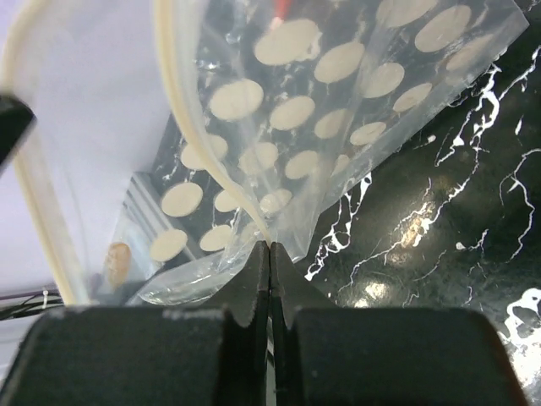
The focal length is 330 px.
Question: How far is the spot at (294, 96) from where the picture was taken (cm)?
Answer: 15.1 centimeters

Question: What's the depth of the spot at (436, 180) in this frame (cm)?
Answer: 27.1 centimeters

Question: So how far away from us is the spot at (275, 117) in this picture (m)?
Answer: 0.155 meters

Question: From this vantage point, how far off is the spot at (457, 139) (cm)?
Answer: 26.1 centimeters

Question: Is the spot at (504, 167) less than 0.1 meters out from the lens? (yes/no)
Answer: no

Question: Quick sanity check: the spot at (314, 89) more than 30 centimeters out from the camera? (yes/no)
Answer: no

